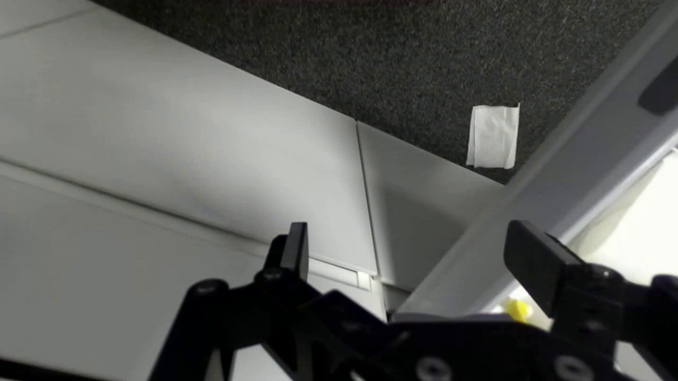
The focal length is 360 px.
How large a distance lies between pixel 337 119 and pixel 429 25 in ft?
1.108

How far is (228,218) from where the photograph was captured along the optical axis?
0.446 m

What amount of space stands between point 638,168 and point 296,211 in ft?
1.237

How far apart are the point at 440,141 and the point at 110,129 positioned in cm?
86.4

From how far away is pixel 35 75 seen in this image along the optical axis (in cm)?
49.8

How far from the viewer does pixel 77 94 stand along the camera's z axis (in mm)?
506

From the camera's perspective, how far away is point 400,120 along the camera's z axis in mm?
1045

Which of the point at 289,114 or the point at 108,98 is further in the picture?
the point at 289,114

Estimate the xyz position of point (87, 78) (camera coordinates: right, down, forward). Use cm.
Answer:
(-37.3, -17.0, 55.0)

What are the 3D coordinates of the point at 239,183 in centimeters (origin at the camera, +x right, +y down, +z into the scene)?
(-13.2, -0.9, 50.7)

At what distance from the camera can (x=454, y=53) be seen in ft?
3.102

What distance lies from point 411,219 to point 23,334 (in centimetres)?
52.4

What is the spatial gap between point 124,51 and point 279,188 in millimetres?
418

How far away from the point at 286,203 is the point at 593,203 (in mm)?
362

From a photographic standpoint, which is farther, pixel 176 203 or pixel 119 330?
pixel 176 203

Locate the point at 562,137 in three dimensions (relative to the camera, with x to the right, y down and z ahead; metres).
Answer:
(0.191, -0.043, 0.302)

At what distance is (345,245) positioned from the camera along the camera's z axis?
50.2 centimetres

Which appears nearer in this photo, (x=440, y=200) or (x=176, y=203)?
(x=176, y=203)

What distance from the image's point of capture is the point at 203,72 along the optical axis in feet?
2.442

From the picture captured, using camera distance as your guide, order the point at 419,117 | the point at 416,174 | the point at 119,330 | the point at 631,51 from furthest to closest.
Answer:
the point at 419,117 > the point at 416,174 > the point at 119,330 > the point at 631,51

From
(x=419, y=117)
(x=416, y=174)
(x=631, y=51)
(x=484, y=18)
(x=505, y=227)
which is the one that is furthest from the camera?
(x=419, y=117)

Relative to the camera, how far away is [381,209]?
61.8 centimetres

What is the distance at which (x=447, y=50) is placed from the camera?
94.2 centimetres
